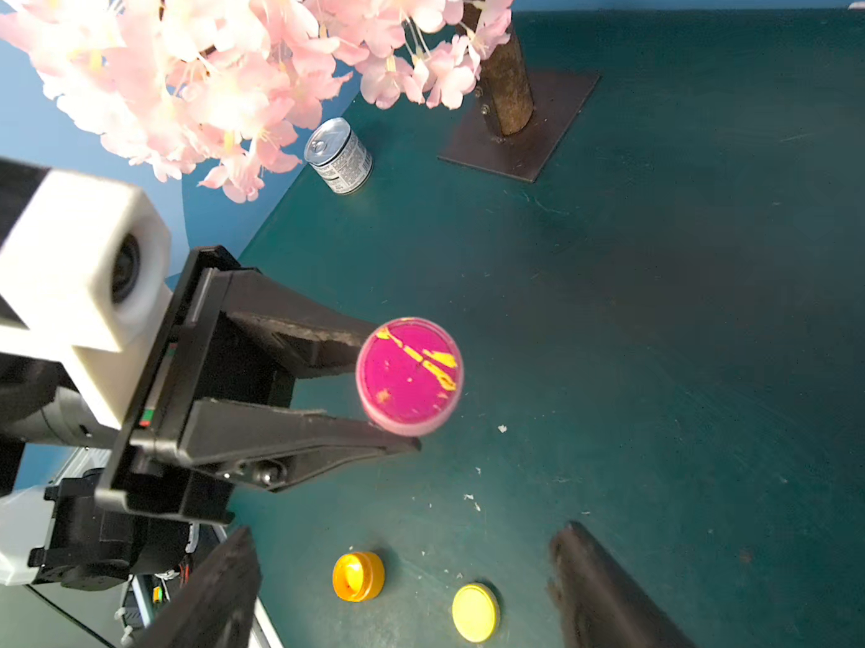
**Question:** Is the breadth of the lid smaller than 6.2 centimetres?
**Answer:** Yes.

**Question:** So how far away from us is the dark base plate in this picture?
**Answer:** The depth is 46.8 centimetres.

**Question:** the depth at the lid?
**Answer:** 13.2 centimetres.

